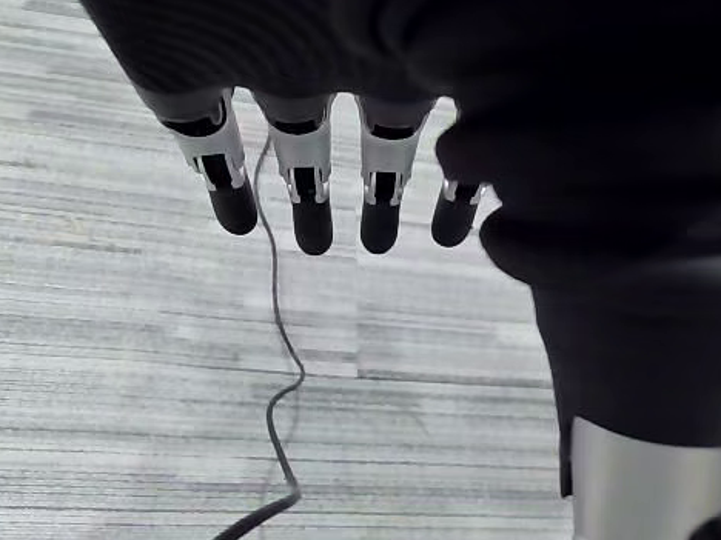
Operator: Along the viewing direction, how far away is point (655, 176), in cm? Roughly is fine. Return JSON.
Robot: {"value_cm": 4}
Operator: I want the one farther from the camera, point (201, 91) or point (120, 390). Return JSON.
Robot: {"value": "point (120, 390)"}
Operator: depth of point (459, 520)
Answer in cm. Roughly is fine. Return JSON.
Robot: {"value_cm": 52}
Operator: Under 40cm from the camera, point (395, 340)? Return JSON.
Robot: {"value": false}
Operator: In this picture, how far from the camera is point (174, 114), in cm? Roughly is fine. Return JSON.
Robot: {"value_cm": 11}
Operator: Estimate the camera's range to point (473, 440). Answer in cm. Roughly is fine. Return JSON.
Robot: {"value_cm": 58}
Operator: Give an estimate of the distance between point (395, 340) and point (201, 91). Answer in cm. Roughly is fine. Return JSON.
Robot: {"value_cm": 58}
